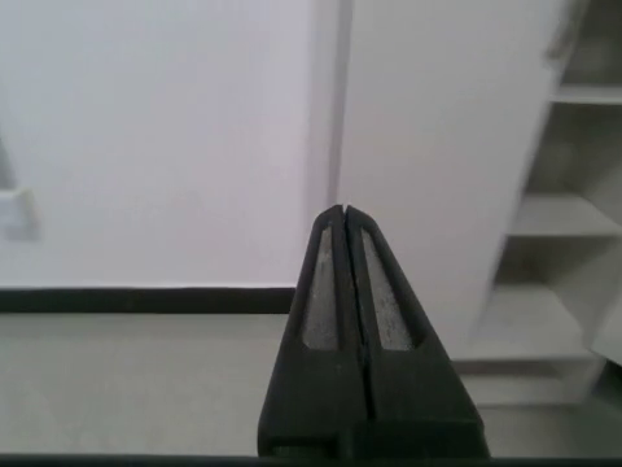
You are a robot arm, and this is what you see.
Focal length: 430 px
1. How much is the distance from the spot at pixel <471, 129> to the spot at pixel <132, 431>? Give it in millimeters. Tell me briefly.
My estimate is 641 mm.
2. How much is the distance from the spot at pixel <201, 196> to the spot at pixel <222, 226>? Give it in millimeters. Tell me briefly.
My estimate is 65 mm.
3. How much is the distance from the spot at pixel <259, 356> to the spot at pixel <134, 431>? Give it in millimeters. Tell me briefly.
My estimate is 230 mm.
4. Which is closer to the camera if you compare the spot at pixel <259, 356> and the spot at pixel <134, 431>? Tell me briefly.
Going with the spot at pixel <134, 431>.
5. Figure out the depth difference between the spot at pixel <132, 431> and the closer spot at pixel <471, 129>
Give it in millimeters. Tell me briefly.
Looks like 206 mm.
